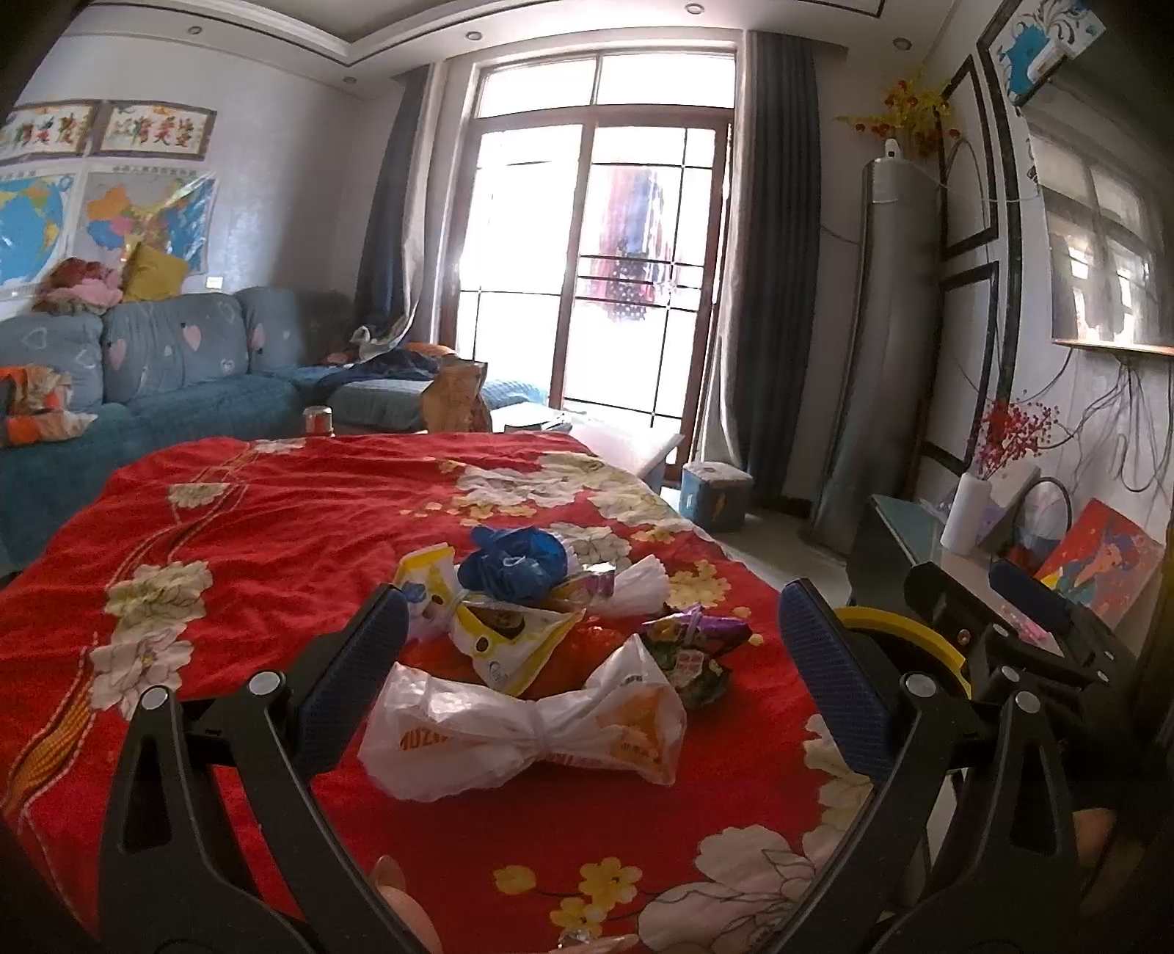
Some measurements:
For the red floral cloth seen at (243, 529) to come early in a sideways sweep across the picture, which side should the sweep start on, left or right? left
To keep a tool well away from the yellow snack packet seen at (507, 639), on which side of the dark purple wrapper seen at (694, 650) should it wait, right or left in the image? right
